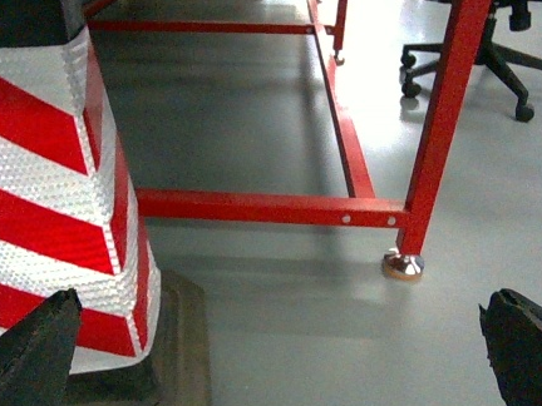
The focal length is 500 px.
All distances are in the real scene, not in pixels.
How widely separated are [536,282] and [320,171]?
553mm

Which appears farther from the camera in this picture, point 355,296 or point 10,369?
point 355,296

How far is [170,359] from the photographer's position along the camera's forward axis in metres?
0.755

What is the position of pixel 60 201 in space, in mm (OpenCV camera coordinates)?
(-234, -2, 543)

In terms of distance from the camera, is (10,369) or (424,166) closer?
(10,369)

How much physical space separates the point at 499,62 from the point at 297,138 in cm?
80.2

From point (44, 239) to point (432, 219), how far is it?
86.4cm

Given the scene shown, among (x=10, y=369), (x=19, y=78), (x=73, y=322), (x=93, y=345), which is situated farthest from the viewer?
(x=93, y=345)

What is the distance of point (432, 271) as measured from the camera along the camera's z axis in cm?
101.2

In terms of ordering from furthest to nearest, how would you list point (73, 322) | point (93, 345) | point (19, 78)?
1. point (93, 345)
2. point (19, 78)
3. point (73, 322)

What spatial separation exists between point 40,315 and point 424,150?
0.826 metres

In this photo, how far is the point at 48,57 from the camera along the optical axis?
1.573 ft

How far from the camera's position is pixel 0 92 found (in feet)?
1.589

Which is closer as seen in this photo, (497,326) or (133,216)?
(497,326)

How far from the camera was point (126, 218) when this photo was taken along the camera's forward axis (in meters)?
0.640

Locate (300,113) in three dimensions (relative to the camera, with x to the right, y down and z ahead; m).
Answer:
(0.094, -0.294, 1.652)

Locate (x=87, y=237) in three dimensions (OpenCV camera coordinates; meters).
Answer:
(-0.212, 0.040, 0.567)

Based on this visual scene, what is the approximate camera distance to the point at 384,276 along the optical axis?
99.1cm

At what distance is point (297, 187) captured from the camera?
1.254 meters

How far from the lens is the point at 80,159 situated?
0.527m

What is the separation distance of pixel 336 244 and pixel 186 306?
14.42 inches

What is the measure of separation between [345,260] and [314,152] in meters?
0.470

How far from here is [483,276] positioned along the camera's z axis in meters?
1.005
